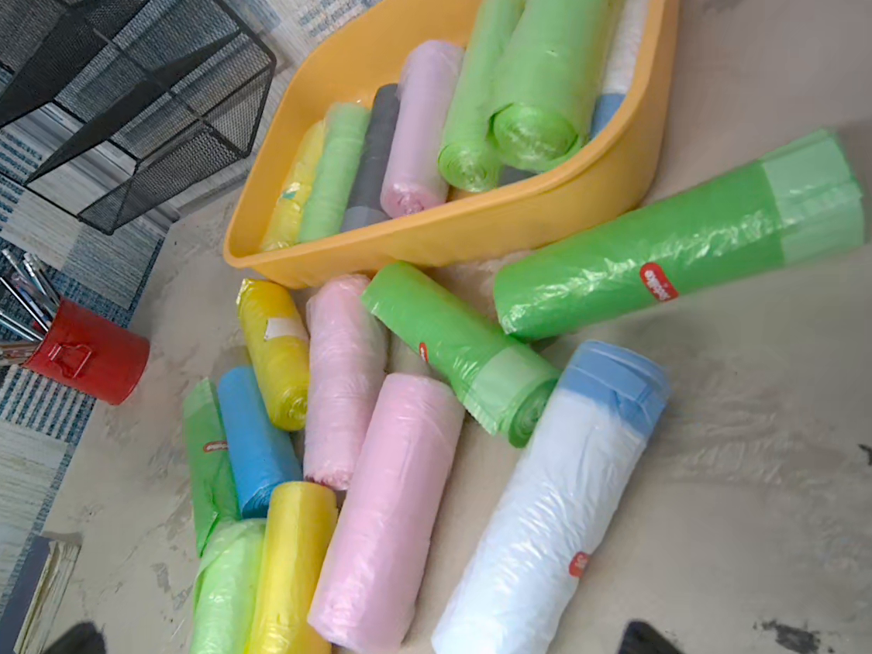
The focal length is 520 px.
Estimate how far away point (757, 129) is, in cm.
27.1
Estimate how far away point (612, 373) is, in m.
0.221
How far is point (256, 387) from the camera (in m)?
0.420
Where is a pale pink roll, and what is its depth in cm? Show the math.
Position in the image: (380, 542)
Endpoints: (345, 500), (432, 526)
Size in pixels = √((432 - 345)² + (526 - 500)²) = 91 px
True size ≈ 4.8 cm
Distance = focal length · true size / size in pixels = 520 · 4.8 / 91 = 27.4 cm
